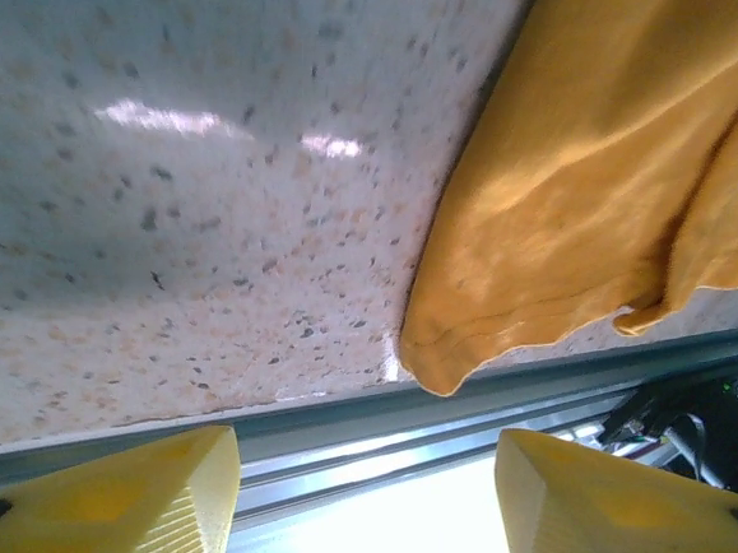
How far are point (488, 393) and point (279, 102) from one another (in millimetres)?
194

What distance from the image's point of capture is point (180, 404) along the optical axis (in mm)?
137

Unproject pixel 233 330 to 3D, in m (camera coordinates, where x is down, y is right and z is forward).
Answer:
(0.014, -0.034, 0.125)

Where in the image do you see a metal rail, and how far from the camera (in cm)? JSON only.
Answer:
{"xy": [334, 423], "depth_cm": 19.6}

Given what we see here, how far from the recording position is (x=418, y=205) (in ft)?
0.399

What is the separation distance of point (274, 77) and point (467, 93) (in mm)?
42

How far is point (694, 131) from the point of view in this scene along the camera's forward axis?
5.66 inches

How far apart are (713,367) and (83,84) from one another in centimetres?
46.4

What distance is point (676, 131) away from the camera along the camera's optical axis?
0.460 ft

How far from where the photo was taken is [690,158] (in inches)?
6.09

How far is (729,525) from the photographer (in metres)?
0.060

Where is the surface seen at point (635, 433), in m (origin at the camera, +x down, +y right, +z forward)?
(0.124, 0.210, 0.394)

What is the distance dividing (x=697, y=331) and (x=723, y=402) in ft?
0.409

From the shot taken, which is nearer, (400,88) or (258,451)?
(400,88)

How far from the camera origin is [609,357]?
0.982ft

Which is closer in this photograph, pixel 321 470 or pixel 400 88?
pixel 400 88

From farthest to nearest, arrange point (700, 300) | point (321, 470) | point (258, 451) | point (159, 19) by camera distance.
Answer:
point (700, 300)
point (321, 470)
point (258, 451)
point (159, 19)

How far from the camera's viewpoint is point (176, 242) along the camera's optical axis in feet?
0.323
